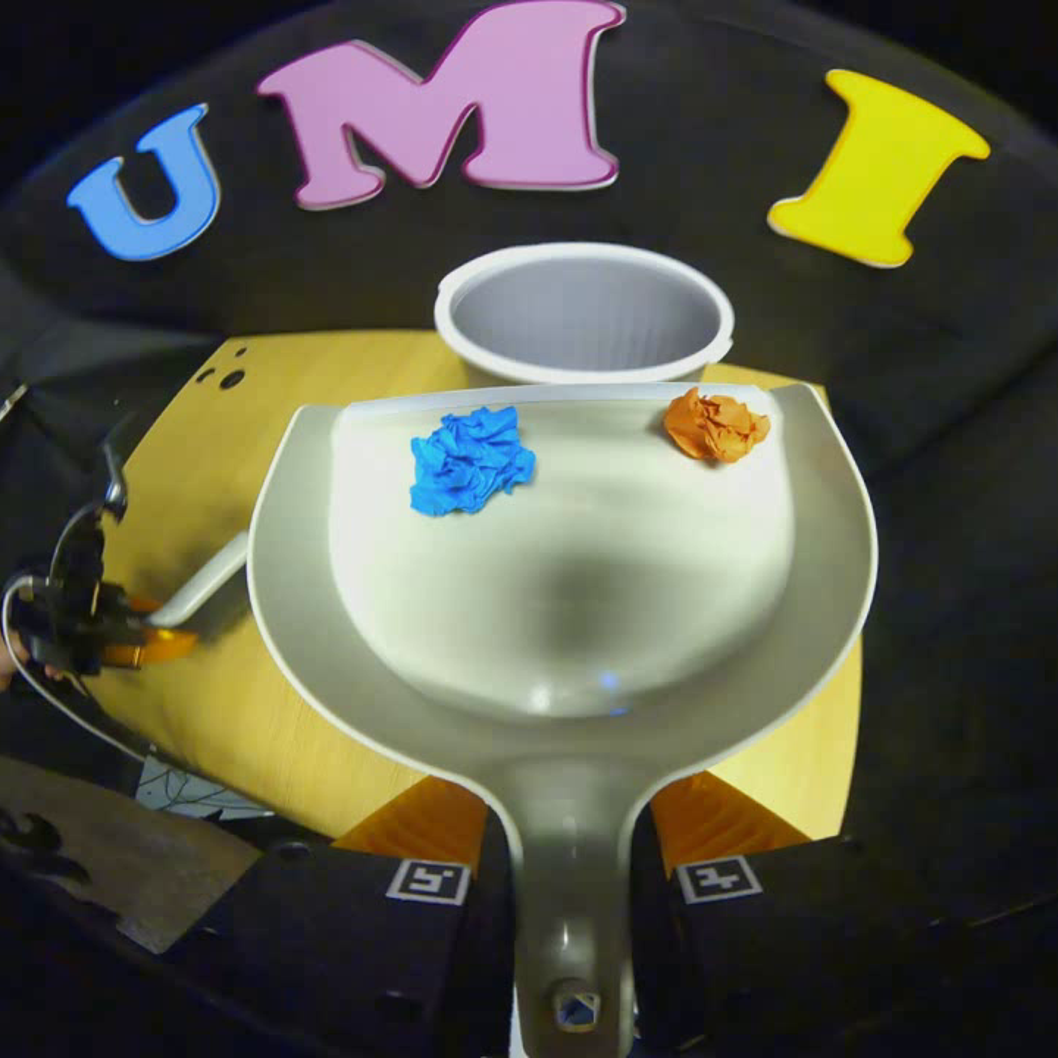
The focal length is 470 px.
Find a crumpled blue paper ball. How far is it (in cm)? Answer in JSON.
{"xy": [470, 459], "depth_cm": 17.0}
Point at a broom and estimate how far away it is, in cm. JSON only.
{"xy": [199, 588], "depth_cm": 34.1}
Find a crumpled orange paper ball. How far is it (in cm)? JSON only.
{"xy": [716, 423], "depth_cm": 16.4}
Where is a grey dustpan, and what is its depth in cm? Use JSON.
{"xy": [563, 617], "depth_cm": 16.0}
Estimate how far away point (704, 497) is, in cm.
17.1
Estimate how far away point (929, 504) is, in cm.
47.1
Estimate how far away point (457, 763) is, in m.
0.112
